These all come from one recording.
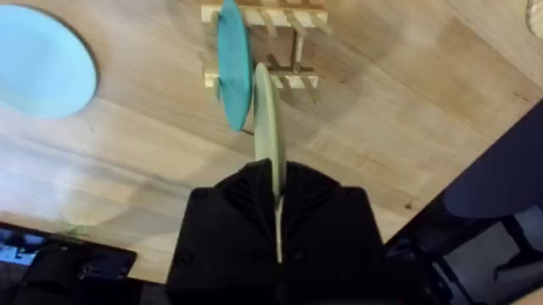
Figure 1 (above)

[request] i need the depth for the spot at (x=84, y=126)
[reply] The camera is 36.1 centimetres from the spot at (x=84, y=126).
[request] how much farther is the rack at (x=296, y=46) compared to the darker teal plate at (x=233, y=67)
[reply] Roughly 5.6 centimetres farther from the camera.
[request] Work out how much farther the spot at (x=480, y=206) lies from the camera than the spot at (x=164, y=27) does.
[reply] by 84.0 centimetres
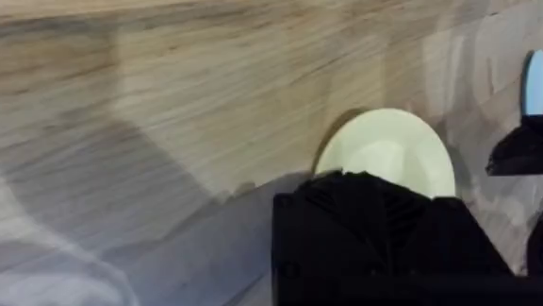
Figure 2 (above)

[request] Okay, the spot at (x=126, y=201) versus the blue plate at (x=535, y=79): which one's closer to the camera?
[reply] The spot at (x=126, y=201) is closest.
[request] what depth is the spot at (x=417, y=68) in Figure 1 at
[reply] The camera is 37.9 centimetres from the spot at (x=417, y=68) in Figure 1.
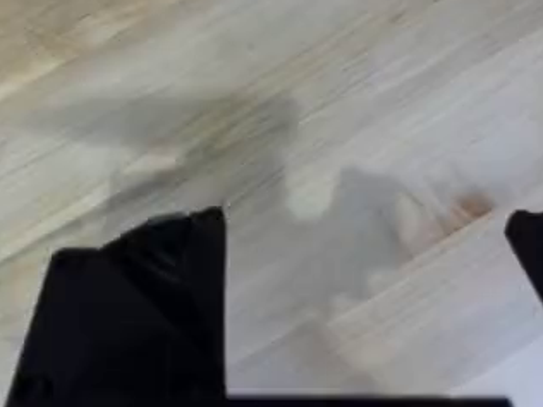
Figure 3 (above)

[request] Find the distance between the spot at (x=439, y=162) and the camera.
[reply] 43.1 centimetres or so.
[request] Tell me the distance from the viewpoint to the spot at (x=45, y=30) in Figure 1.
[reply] Approximately 29.3 centimetres.
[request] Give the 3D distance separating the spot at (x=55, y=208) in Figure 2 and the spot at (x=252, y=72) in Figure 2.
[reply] approx 10.1 centimetres
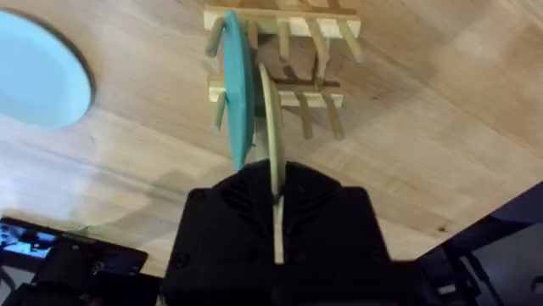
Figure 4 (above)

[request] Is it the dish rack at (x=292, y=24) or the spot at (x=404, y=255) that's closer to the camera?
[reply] The dish rack at (x=292, y=24) is in front.
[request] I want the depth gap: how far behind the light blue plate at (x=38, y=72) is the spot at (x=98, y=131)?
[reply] Roughly 5.3 centimetres.
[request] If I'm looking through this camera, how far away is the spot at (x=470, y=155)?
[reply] Around 36.5 centimetres.
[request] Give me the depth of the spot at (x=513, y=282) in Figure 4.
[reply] Estimated at 187.8 centimetres.
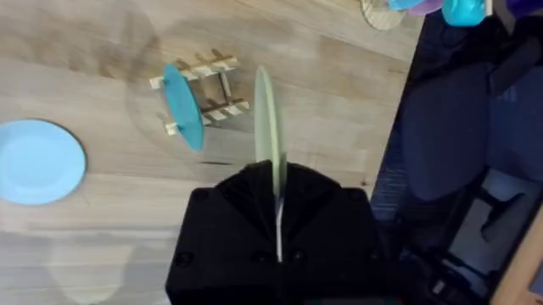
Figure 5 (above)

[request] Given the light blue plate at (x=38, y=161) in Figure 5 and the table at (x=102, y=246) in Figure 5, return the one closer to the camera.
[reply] The light blue plate is in front.
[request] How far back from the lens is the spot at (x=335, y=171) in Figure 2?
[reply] It's roughly 20.5 centimetres from the lens.
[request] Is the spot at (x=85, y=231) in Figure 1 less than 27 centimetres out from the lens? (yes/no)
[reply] no
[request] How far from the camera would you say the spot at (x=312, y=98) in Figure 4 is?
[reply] 28.8 centimetres.
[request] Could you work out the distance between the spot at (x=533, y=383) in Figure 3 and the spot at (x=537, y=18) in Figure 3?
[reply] Looks like 24.9 centimetres.
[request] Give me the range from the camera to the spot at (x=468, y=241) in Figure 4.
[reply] I'd say 204.9 centimetres.
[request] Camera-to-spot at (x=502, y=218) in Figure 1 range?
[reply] It's about 123.9 centimetres away.
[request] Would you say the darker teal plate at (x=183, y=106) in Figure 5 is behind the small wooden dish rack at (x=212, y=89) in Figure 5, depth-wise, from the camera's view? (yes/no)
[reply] no
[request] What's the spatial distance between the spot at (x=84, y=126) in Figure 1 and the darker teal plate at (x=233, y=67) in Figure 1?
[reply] Straight line: 20.7 centimetres.
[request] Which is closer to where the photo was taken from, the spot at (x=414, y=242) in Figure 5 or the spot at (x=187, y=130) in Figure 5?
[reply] It's the spot at (x=187, y=130) in Figure 5.
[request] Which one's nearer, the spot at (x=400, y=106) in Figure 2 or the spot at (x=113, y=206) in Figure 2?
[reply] I'd say the spot at (x=113, y=206) in Figure 2.
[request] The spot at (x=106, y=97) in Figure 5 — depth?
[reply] 41.6 centimetres.
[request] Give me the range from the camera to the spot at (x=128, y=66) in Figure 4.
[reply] It's about 28.2 centimetres away.
